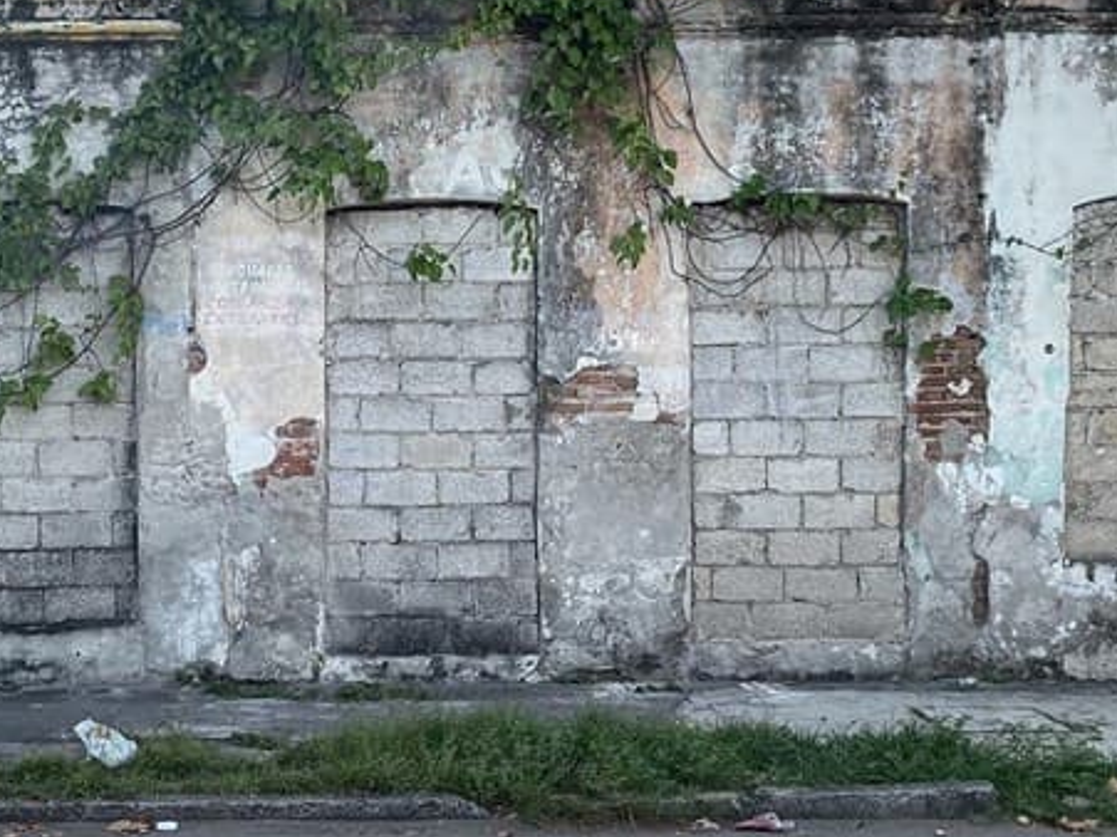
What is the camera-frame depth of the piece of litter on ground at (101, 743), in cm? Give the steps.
Edges: (72, 726), (135, 758)
True span parallel to the image plane ≈ 30.3 cm
Span in the image = √((135 − 72)² + (758 − 726)²) = 71 px
Focal length ≈ 1400 px
Distance from the camera = focal length × true span / span in the image = 1400 × 30.3 / 71 = 597.5 cm
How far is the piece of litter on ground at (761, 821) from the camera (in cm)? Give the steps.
Edges: (734, 823), (795, 827)
True span parallel to the image plane ≈ 24.6 cm
Span in the image = √((795 − 734)² + (827 − 823)²) = 61 px
Distance from the camera = focal length × true span / span in the image = 1400 × 24.6 / 61 = 564.6 cm
